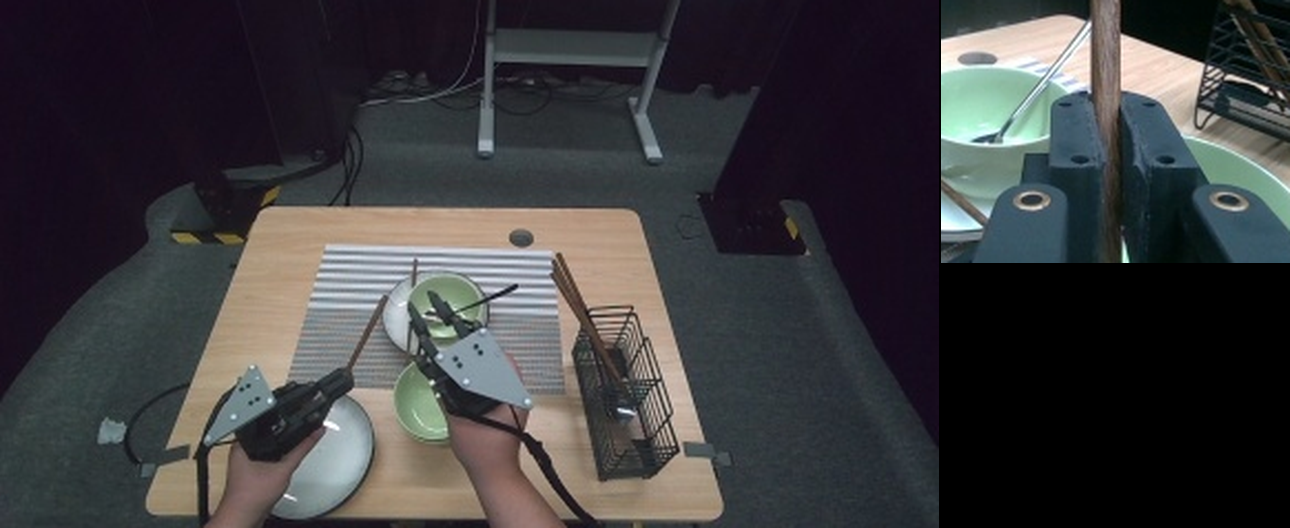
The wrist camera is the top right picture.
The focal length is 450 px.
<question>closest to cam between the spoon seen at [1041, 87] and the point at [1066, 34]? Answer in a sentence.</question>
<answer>That would be the spoon seen at [1041, 87].</answer>
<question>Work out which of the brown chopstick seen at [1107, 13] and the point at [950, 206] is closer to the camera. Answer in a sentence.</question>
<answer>That would be the brown chopstick seen at [1107, 13].</answer>
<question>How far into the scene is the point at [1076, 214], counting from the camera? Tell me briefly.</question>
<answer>About 0.079 m.</answer>
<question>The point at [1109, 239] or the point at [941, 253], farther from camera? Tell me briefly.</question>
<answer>Looks like the point at [941, 253].</answer>
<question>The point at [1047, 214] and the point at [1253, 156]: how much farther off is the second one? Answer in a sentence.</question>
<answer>The point at [1253, 156] is farther by 0.382 m.</answer>
